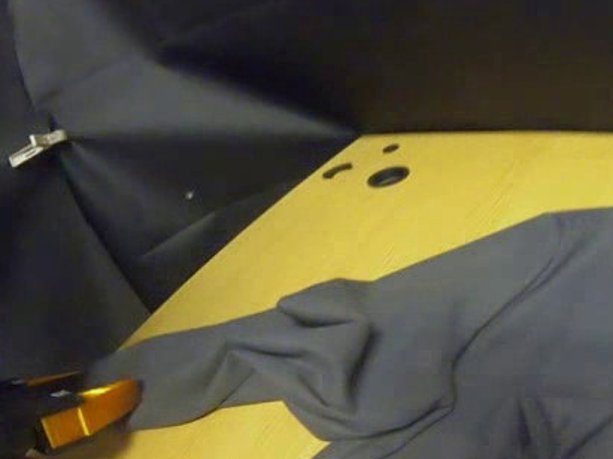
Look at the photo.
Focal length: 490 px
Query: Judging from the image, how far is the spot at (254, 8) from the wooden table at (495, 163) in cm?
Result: About 38.1 cm.
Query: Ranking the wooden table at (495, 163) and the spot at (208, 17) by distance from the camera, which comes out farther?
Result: The spot at (208, 17).
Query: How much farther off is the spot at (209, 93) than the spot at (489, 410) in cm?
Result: About 43.1 cm.
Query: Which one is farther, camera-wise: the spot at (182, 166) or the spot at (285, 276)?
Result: The spot at (182, 166).
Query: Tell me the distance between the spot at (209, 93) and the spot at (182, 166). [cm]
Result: About 12.5 cm.
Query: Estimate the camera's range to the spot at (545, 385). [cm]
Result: About 24.7 cm.
